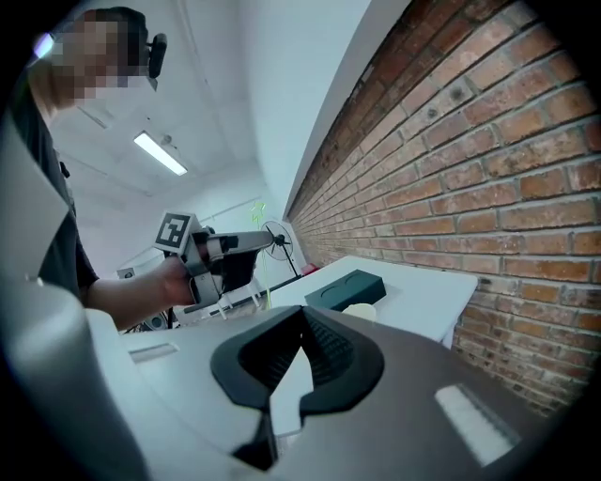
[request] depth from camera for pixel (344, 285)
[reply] 18.2 in
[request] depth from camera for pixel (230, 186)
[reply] 116.2 in
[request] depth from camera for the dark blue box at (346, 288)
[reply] 17.0 in
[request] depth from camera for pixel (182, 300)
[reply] 6.5 in
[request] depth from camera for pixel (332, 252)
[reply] 50.8 in
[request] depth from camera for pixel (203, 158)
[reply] 90.3 in
